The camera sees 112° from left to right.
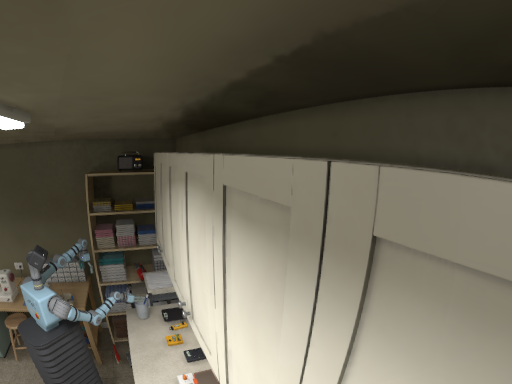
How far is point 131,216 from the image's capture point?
259.6cm

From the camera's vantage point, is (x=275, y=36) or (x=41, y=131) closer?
(x=275, y=36)

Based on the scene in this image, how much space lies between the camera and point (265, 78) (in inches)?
18.55

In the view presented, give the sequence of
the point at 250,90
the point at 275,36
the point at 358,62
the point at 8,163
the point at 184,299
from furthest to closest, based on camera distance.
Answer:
the point at 8,163
the point at 184,299
the point at 250,90
the point at 358,62
the point at 275,36

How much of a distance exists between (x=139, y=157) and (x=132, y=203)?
456mm

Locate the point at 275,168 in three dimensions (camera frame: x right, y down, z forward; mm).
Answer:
(24, -28, 315)

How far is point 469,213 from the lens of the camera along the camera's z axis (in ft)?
0.390

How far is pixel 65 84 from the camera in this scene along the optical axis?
16.10 inches

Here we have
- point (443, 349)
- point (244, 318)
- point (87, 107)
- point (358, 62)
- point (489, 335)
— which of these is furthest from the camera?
point (87, 107)

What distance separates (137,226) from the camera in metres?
2.641

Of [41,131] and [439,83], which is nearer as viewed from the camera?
[439,83]

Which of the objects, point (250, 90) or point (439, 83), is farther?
point (250, 90)

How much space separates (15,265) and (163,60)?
125.66 inches

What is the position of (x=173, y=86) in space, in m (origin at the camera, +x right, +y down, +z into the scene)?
(-0.183, -0.234, 0.527)

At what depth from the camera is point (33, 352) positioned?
0.903 m

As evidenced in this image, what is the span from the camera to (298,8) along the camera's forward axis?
0.687 feet

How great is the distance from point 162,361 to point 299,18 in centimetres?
168.7

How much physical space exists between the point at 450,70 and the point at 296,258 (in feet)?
1.169

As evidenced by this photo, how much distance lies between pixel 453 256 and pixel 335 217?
11.3cm

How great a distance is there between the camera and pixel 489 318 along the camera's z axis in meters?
0.103

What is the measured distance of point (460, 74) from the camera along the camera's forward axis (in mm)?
287

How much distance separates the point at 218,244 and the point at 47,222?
2701mm

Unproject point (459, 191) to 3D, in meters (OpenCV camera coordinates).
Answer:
(0.124, 0.000, 0.125)
